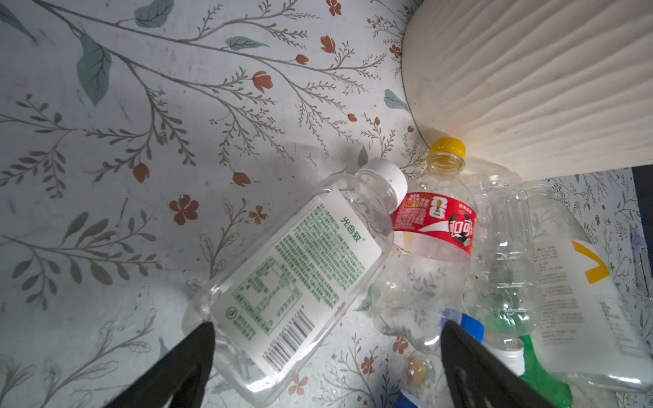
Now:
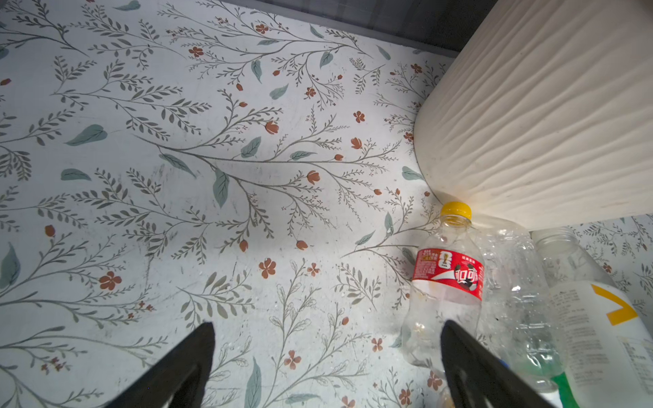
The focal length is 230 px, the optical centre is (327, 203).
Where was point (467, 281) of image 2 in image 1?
[462, 234]
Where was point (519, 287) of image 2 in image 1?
[507, 242]
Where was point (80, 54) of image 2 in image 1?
out of view
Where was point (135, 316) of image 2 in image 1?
out of view
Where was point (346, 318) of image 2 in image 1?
hidden
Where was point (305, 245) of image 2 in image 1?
[247, 180]
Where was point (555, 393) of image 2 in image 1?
[520, 351]
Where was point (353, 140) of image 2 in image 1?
[324, 38]
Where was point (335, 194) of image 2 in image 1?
[294, 112]
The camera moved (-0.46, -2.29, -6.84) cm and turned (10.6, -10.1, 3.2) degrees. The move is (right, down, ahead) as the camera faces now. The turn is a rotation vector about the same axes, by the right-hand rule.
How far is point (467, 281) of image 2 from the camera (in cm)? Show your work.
Same point in image 1: (462, 234)
Lens distortion: small
Corrected for the turn = (462, 234) rotated by (-10.6, 10.1, -3.2) degrees = (535, 276)
Disparity in x = 535 - 467 = 68 px
Pixels from centre = 535 - 327 = 208 px
Depth = (focal length * move right - pixels from centre * move ahead) / disparity = (230 * (-0.46) - 208 * (-6.84)) / 68 = (-105.8 - (-1422.72)) / 68 = 1316.92 / 68 = 19.4 cm
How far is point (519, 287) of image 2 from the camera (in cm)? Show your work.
Same point in image 1: (507, 242)
Lens distortion: small
Corrected for the turn = (507, 242) rotated by (-10.6, 10.1, -3.2) degrees = (601, 286)
Disparity in x = 601 - 519 = 82 px
Pixels from centre = 601 - 327 = 274 px
Depth = (focal length * move right - pixels from centre * move ahead) / disparity = (230 * (-0.46) - 274 * (-6.84)) / 82 = (-105.8 - (-1874.16)) / 82 = 1768.36 / 82 = 21.6 cm
